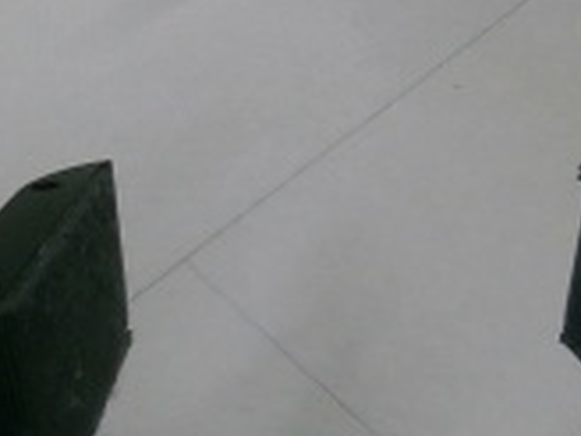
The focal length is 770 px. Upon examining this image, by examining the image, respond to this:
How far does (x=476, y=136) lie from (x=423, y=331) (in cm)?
6.3

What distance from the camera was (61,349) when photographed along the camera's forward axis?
3.46 inches

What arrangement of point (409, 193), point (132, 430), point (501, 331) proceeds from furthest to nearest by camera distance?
point (409, 193) → point (501, 331) → point (132, 430)

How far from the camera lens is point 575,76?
228 mm

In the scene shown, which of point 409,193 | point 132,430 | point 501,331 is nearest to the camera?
point 132,430

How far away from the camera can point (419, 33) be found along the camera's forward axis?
23.3 centimetres

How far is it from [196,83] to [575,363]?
0.122 m

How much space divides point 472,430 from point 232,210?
7.7 centimetres

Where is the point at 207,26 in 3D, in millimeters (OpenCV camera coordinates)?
(-24, -54, 228)

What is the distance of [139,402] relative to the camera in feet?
0.520

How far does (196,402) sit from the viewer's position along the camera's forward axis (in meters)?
0.160

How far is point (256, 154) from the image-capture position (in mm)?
201

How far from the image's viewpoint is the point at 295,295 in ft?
0.580

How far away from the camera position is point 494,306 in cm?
17.9

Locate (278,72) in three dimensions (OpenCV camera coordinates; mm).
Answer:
(-3, -40, 219)

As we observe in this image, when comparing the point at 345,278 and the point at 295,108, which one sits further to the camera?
the point at 295,108

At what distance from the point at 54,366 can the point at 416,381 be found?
0.099 metres

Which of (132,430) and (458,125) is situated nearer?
(132,430)

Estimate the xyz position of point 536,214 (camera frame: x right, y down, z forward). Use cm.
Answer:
(6.3, -0.1, 19.6)

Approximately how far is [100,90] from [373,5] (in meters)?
0.086

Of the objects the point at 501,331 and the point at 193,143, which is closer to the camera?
the point at 501,331

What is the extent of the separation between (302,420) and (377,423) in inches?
0.62

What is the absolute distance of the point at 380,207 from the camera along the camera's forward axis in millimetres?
194
